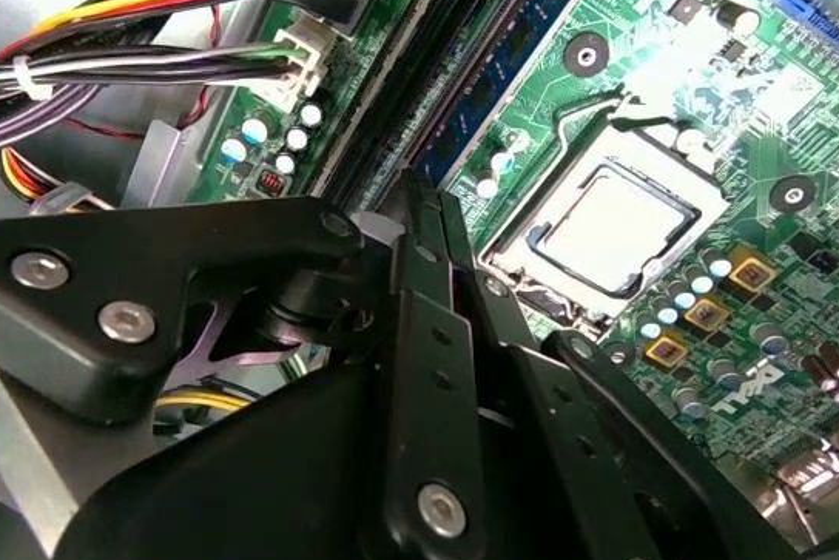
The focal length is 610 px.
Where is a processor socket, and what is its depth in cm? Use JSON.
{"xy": [623, 205], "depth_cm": 18.0}
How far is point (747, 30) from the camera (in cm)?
15.4
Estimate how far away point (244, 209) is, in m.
0.105
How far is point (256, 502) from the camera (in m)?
0.063
